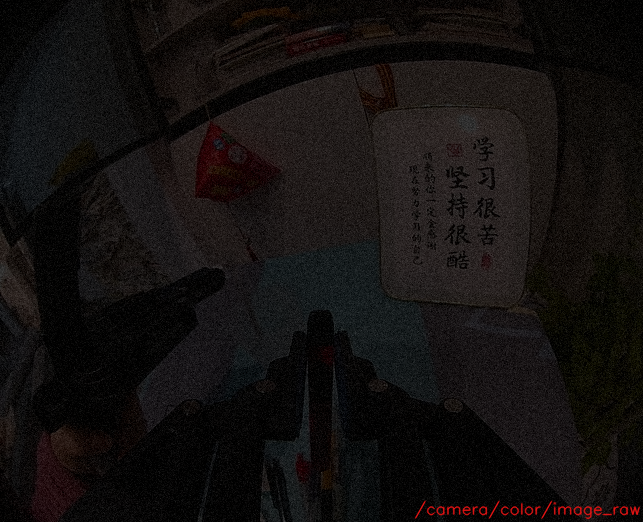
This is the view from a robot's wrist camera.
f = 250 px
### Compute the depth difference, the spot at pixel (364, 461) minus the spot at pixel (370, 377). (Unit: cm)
9.4

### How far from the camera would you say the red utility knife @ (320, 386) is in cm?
11.0

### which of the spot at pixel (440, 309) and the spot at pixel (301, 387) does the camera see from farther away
spot at pixel (440, 309)

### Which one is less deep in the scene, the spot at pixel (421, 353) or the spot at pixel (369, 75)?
spot at pixel (421, 353)

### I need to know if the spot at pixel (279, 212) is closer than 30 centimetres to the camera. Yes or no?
no

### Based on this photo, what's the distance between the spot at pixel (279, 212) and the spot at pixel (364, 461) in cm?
59.6

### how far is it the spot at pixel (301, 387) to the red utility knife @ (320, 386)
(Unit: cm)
3.0

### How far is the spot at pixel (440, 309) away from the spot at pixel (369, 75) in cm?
47.4

